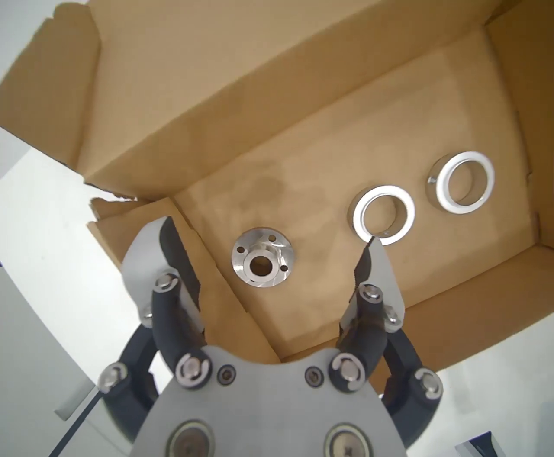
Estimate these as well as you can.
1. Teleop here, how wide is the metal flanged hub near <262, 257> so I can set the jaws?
It's about 0.054 m across.
